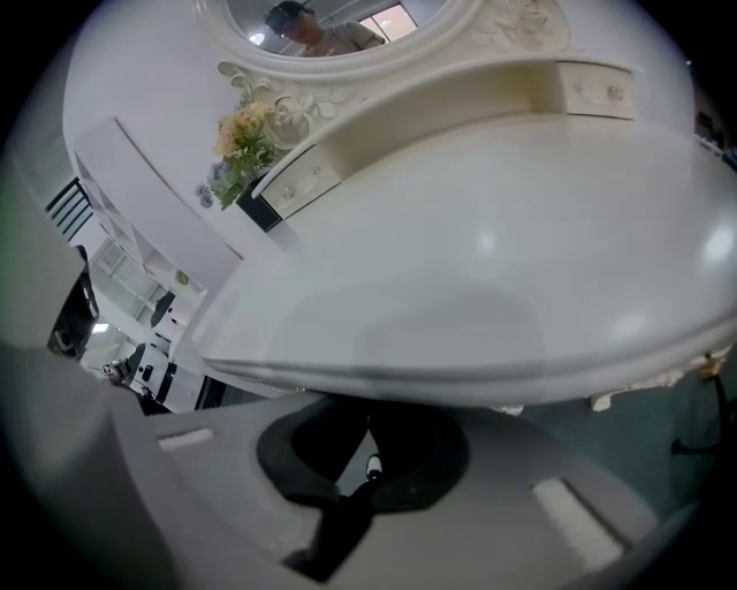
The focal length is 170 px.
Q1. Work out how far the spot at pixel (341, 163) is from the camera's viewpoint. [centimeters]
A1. 26.6 centimeters

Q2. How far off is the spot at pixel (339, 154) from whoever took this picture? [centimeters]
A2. 25.5 centimeters

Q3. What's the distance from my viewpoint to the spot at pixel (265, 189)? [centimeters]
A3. 29.4 centimeters

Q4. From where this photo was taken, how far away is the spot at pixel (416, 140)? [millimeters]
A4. 247 millimeters

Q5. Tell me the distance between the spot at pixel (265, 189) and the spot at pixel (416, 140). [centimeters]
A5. 31.1 centimeters

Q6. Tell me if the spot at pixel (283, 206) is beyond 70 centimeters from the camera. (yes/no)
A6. no

